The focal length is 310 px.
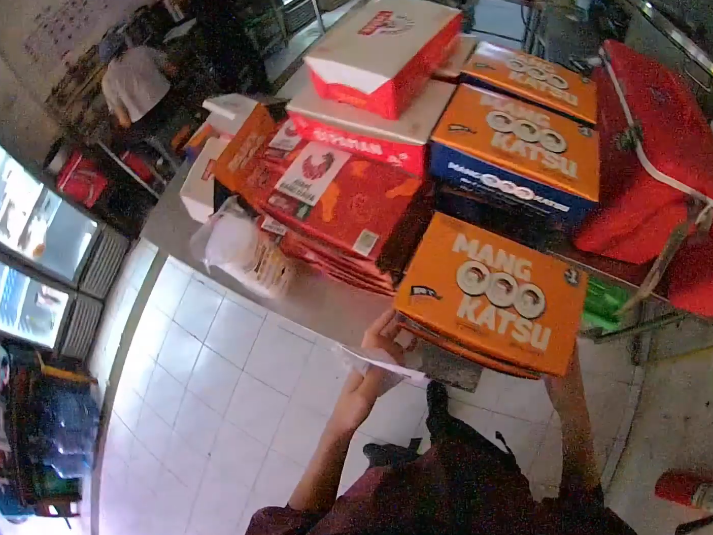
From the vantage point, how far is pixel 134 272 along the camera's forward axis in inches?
70.12

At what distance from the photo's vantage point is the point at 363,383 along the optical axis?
308 millimetres

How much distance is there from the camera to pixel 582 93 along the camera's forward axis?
0.859 feet

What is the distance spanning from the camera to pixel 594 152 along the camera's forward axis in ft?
0.780

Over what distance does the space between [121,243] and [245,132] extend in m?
1.830

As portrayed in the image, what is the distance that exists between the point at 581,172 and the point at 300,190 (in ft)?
1.006

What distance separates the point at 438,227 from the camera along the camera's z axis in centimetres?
29.3

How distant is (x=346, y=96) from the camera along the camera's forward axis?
0.991 feet

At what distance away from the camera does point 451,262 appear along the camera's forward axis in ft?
0.901

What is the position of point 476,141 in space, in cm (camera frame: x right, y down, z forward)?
(11.4, -12.0, 26.3)

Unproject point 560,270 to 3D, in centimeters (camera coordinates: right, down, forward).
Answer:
(19.6, 0.5, 25.4)

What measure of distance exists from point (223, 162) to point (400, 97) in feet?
1.265

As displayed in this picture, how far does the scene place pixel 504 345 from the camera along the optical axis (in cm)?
23.9

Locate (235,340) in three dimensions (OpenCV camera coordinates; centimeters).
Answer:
(-66.1, 40.3, 157.7)

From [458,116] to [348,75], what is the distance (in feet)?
0.390

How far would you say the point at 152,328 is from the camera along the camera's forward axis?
168.9 cm

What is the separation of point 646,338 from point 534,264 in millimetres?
1528
